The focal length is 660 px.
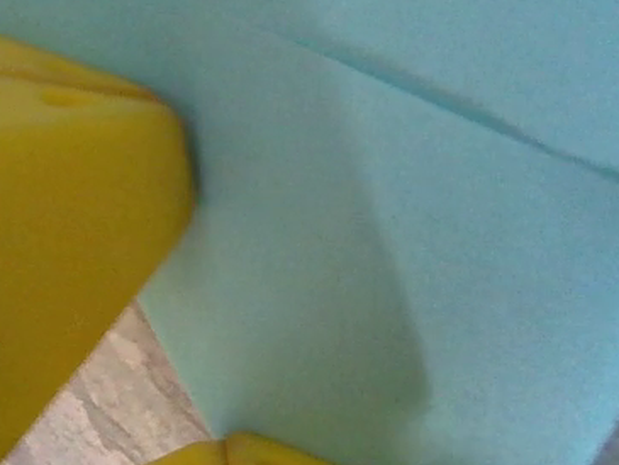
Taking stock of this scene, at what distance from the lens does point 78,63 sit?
0.272ft

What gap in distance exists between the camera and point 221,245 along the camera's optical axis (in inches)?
3.17

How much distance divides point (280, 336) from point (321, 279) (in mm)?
11

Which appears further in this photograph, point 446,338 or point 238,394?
point 238,394

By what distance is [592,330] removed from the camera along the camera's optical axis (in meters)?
0.058

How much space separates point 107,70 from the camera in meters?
0.080

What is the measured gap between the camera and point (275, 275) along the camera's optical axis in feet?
0.253

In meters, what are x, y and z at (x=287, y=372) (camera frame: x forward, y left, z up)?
(0.082, 0.003, -0.017)

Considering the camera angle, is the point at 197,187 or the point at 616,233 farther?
the point at 197,187

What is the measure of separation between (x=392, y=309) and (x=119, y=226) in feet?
0.096

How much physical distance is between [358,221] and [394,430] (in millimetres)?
24

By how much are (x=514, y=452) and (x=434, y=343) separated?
1.3 centimetres

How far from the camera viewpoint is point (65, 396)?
0.396ft

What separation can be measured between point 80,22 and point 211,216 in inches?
1.17

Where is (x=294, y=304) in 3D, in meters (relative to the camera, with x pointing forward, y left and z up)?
(0.077, 0.002, -0.008)

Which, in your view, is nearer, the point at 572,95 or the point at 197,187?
the point at 572,95

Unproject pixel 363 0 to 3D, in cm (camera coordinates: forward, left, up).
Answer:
(5.8, -0.5, 2.0)

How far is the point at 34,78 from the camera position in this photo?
69 mm

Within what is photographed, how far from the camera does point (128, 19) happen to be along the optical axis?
76 millimetres

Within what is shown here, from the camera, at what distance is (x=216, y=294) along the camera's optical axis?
0.278 feet
